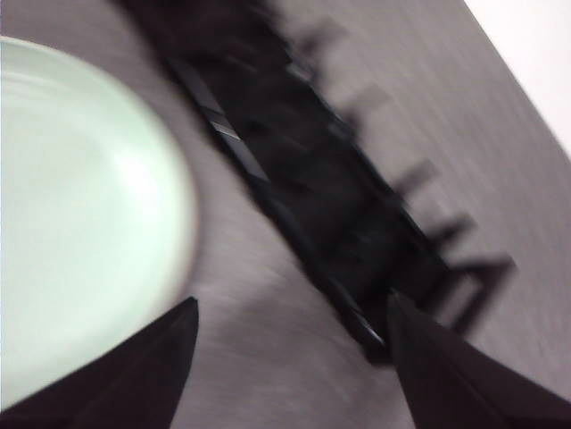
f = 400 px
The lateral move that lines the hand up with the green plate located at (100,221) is twelve centimetres left.
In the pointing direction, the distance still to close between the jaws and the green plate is fourteen centimetres.
